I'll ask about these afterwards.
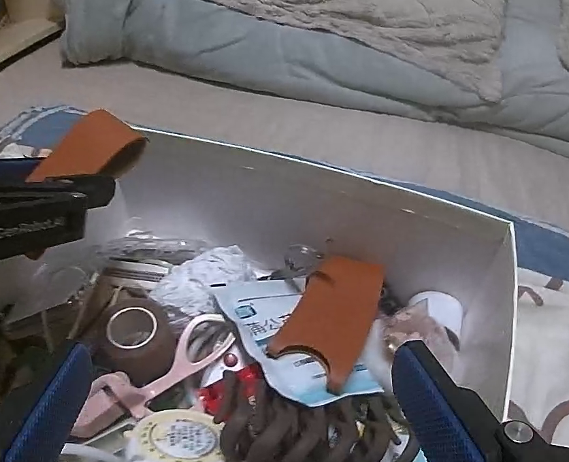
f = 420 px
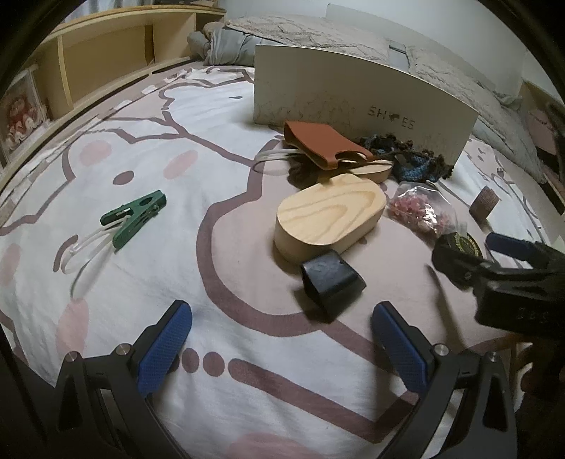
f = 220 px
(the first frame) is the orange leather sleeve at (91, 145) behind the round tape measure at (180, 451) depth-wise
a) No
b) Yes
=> b
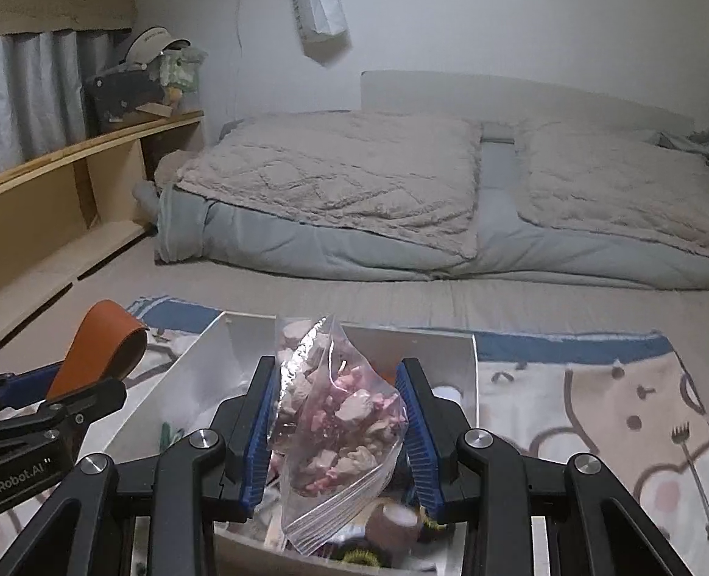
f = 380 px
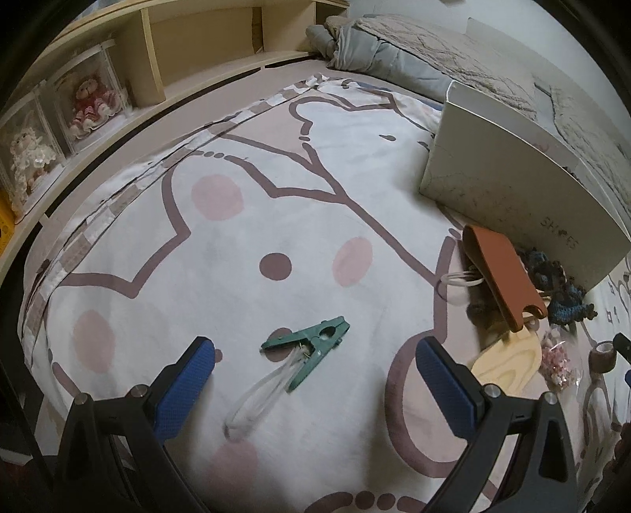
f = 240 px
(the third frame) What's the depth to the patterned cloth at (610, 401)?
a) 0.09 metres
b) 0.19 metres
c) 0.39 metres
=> c
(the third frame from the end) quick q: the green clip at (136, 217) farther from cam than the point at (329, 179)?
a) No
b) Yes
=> a
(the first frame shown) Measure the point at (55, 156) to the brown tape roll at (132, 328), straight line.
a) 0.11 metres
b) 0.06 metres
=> a
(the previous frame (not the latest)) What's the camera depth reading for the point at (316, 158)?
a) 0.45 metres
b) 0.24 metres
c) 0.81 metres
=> c
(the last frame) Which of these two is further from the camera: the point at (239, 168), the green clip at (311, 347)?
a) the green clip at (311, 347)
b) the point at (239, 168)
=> b
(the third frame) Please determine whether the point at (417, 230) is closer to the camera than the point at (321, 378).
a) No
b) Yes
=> a
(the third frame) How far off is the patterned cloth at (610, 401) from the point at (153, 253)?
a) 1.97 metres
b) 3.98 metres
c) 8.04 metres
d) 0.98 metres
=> d
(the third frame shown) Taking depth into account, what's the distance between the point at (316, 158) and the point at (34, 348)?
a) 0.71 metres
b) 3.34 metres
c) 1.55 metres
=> a
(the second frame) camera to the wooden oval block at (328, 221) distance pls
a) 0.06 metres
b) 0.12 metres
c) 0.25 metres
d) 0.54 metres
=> b
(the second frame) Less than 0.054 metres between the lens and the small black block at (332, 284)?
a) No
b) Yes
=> a
